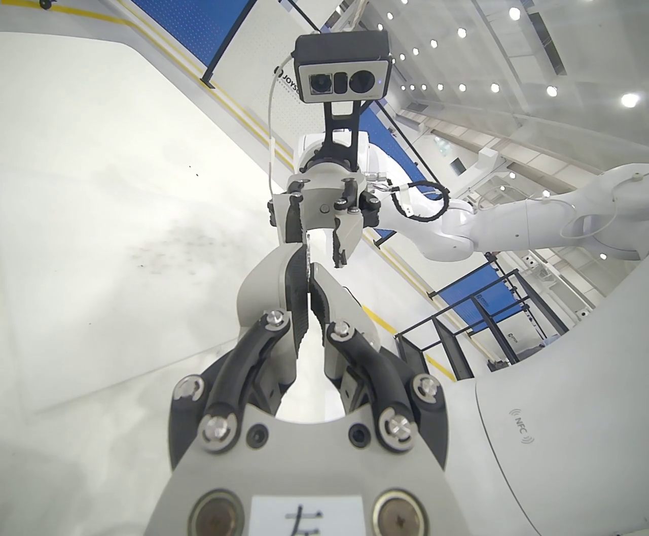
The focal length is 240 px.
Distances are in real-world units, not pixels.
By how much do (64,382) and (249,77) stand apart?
10.897ft

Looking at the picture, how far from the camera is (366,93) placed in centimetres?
17.8

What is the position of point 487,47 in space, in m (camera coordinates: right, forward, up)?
(3.295, 4.210, 4.229)

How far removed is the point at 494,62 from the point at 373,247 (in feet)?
14.65

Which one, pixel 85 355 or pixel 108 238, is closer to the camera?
pixel 85 355

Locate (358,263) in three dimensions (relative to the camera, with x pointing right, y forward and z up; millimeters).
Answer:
(575, 3222, 71)

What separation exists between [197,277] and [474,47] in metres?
6.91

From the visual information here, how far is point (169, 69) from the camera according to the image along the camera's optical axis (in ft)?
6.85

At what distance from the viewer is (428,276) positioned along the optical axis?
4.72 m

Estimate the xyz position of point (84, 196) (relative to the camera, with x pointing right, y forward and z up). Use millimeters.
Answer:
(-226, 223, 71)

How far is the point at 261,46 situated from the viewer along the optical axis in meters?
2.40

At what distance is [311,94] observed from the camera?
0.18 meters

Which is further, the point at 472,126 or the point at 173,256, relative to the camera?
the point at 472,126

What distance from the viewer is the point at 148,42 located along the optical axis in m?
2.08

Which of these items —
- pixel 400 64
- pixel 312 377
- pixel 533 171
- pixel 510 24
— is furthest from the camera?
pixel 400 64

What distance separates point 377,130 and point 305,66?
10.715 feet

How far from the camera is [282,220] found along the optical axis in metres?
0.19

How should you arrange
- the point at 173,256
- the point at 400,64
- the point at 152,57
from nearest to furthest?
the point at 173,256
the point at 152,57
the point at 400,64

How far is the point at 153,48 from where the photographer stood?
2.09m

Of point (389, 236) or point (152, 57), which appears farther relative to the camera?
point (389, 236)

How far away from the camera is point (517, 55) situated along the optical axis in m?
3.91

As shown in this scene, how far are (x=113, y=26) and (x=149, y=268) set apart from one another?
2.98 m

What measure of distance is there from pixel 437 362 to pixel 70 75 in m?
3.99
